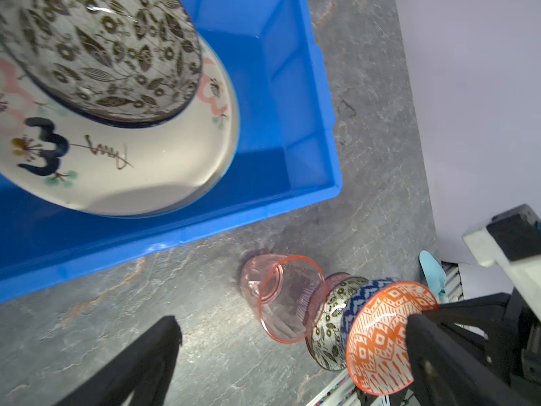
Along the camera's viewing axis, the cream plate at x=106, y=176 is 0.219 m out.
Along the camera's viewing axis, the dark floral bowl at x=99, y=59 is 0.199 m out.
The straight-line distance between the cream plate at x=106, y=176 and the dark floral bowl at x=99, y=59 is 0.091 m.
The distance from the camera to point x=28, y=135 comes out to 0.198 m.
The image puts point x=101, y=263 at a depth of 0.166 m.
